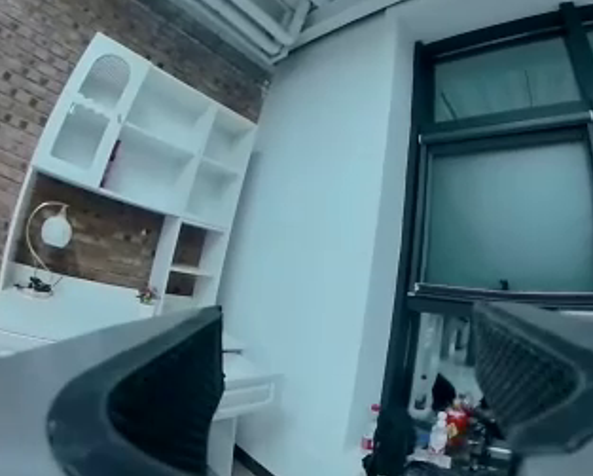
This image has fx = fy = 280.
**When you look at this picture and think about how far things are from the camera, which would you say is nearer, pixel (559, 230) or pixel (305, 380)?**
pixel (559, 230)

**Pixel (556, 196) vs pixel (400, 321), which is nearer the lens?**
pixel (556, 196)

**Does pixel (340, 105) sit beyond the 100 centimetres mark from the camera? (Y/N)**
Y

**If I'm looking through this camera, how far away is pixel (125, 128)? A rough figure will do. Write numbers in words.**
one hundred twenty-two centimetres

